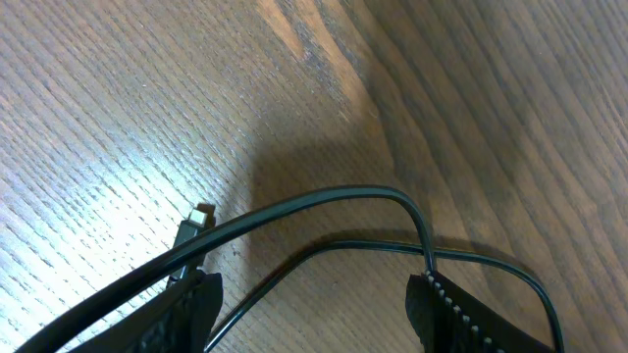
Prompt: How far off is the surface at (206, 15) from whoever took this picture?
A) 21.3 cm B) 12.2 cm
Response: B

Prompt: So how far away from us is the surface at (603, 86) in this picture?
A) 32.9 cm B) 15.4 cm
Response: B

Prompt: Estimate how far from the lens the surface at (22, 235) is.
A) 42.7 cm B) 27.9 cm C) 11.9 cm D) 18.2 cm
Response: C

